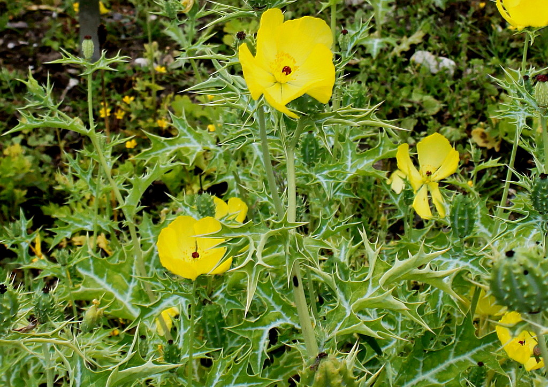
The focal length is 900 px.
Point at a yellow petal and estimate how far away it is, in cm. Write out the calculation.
Pixel: (268, 36)
Edge pixels: (265, 68), (273, 8)
Apparent size = √((273 − 265)² + (68 − 8)²) = 61 px
Physical size ≈ 3.8 cm
Depth = focal length × physical size / apparent size = 900 × 3.8 / 61 = 56.1 cm
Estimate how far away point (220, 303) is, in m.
0.758
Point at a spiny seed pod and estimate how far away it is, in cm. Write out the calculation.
Pixel: (463, 215)
Edge pixels: (462, 237), (464, 195)
Apparent size = √((464 − 462)² + (237 − 195)²) = 42 px
Physical size ≈ 3.2 cm
Depth = focal length × physical size / apparent size = 900 × 3.2 / 42 = 68.6 cm
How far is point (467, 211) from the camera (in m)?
0.672
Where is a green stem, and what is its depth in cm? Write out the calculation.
Pixel: (297, 266)
Edge pixels: (298, 120), (309, 357)
Apparent size = √((309 − 298)² + (357 − 120)²) = 237 px
Physical size ≈ 15.3 cm
Depth = focal length × physical size / apparent size = 900 × 15.3 / 237 = 58.1 cm
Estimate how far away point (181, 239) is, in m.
0.688
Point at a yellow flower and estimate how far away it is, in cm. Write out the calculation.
Pixel: (290, 60)
Edge pixels: (269, 103), (311, 17)
Apparent size = √((311 − 269)² + (103 − 17)²) = 96 px
Physical size ≈ 6.1 cm
Depth = focal length × physical size / apparent size = 900 × 6.1 / 96 = 57.2 cm
